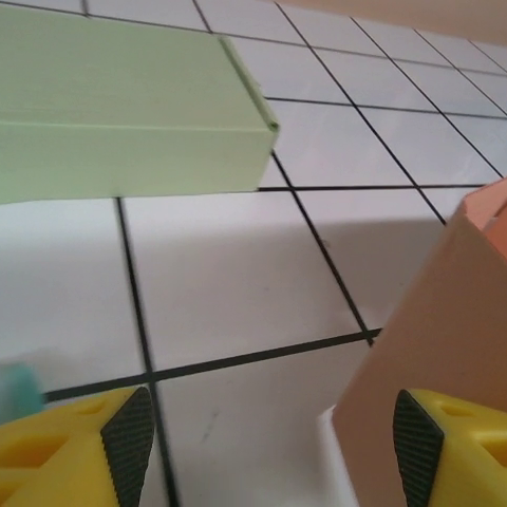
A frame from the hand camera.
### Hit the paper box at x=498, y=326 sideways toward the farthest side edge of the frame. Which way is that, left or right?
left

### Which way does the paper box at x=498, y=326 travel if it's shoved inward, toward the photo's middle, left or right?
left

